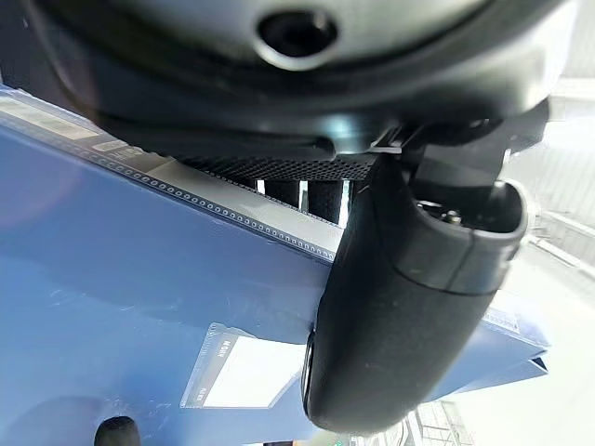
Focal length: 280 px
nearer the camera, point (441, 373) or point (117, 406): point (441, 373)
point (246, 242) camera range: 8.5 centimetres
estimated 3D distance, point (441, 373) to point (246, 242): 6.4 centimetres
